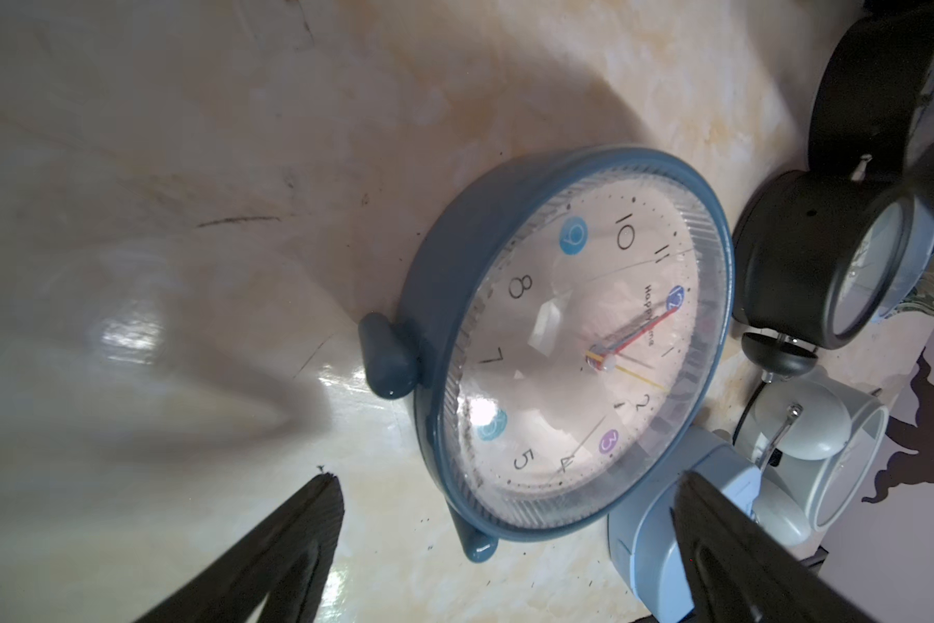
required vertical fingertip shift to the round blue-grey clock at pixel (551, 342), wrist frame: Up 2.9 cm.
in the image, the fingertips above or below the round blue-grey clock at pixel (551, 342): Below.
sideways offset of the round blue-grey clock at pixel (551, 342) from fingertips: Right 1.5 cm.
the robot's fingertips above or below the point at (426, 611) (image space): Above.
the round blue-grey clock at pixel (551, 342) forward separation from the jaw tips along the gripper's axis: 2.6 cm.
